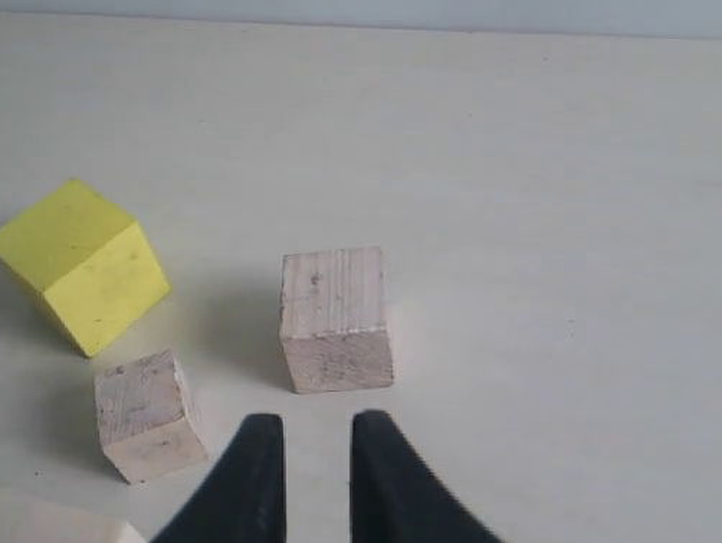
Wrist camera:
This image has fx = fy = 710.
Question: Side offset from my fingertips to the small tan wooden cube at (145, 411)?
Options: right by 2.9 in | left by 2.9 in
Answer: left by 2.9 in

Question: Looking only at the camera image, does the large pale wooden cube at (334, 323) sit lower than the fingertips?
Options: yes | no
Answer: no

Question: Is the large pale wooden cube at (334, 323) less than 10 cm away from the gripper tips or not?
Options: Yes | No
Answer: No

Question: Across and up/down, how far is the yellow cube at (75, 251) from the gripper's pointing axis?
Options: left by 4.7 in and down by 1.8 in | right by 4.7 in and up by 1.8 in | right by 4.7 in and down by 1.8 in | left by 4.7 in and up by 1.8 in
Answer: left by 4.7 in and down by 1.8 in

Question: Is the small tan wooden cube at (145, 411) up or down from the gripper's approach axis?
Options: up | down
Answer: down

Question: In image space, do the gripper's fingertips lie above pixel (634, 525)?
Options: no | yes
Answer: yes

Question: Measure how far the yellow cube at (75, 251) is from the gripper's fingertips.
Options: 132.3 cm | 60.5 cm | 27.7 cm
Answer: 27.7 cm

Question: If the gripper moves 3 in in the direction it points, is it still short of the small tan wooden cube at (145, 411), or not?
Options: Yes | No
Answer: Yes

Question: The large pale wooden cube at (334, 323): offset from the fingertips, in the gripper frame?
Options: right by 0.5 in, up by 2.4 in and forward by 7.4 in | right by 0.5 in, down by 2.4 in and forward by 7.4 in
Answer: right by 0.5 in, down by 2.4 in and forward by 7.4 in

